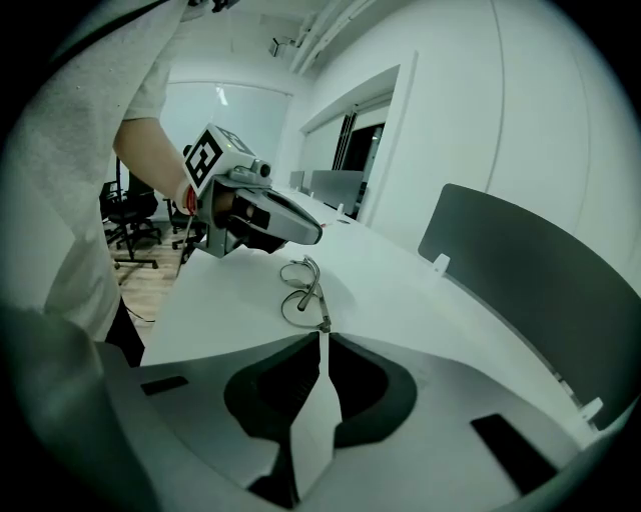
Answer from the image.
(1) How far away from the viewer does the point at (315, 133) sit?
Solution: 187.1 cm
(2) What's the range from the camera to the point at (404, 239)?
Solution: 63.6 cm
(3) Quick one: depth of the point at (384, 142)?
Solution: 66.3 cm
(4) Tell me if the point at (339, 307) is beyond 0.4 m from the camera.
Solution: no
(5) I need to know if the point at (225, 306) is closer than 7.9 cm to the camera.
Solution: no
